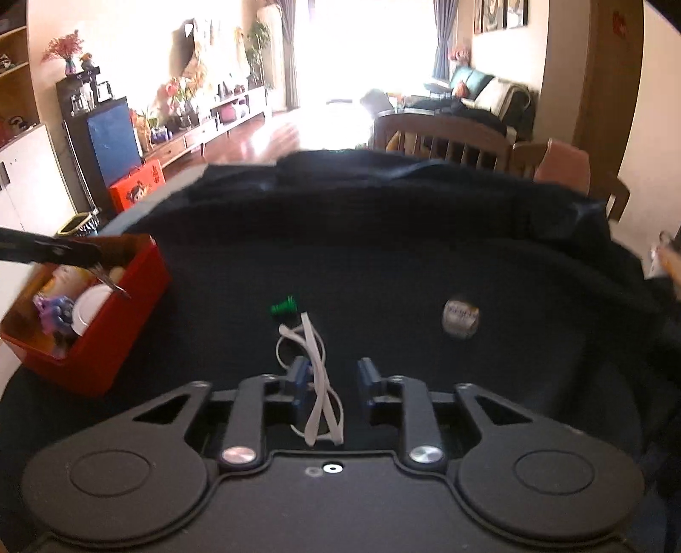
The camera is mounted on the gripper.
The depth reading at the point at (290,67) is 12.2 ft.
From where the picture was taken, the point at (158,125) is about 8.0 ft away.
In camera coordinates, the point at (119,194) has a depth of 5.8 ft.
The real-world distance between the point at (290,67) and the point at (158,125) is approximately 7.6 ft.
